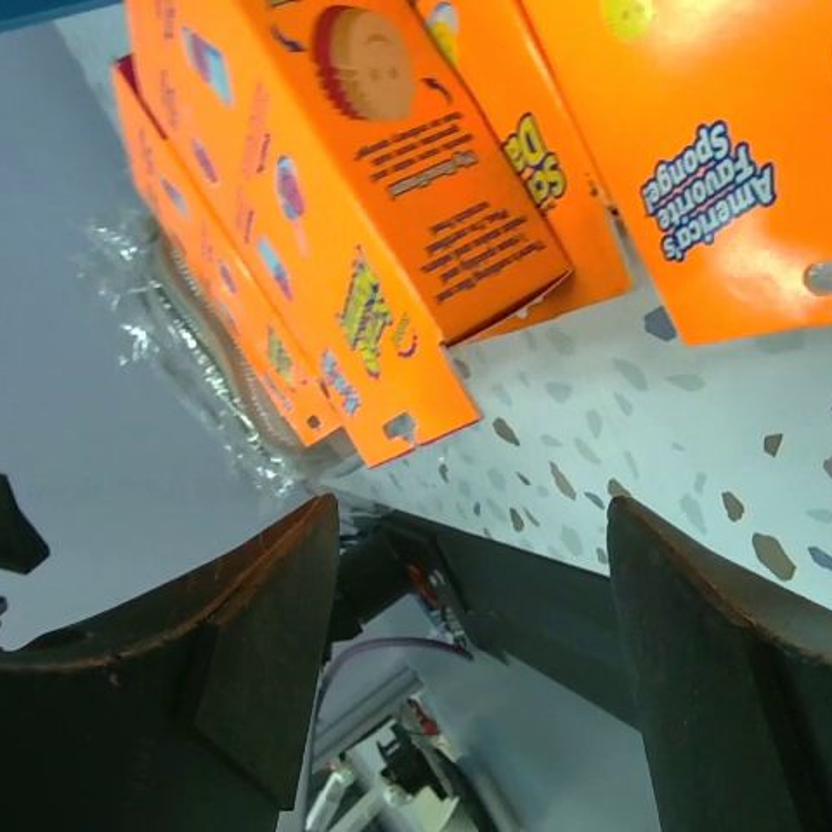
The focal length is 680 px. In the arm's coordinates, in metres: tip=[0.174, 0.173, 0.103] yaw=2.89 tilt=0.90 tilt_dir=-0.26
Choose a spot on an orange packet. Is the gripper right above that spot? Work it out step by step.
Orange packet: at (773, 139)
Spot straight below the gripper: (748, 323)
Gap right in the picture ~ 0.012 m
Gap up in the picture ~ 0.072 m
Picture right, in the arm's axes = (cos(yaw), sin(yaw)) = (cos(2.89), sin(2.89)) = (-0.969, 0.249)
Picture up, in the arm's axes = (-sin(yaw), cos(yaw)) = (-0.249, -0.969)
Move = gap right * picture right + gap up * picture up = 0.012 * (-0.969, 0.249) + 0.072 * (-0.249, -0.969) = (-0.030, -0.067) m
Target = tip + move = (0.174, 0.173) + (-0.030, -0.067) = (0.144, 0.106) m
Length of the move = sqrt((-0.030)**2 + (-0.067)**2) = 0.073 m
Lined up (within 0.02 m)? 0.073 >= 0.02, so no
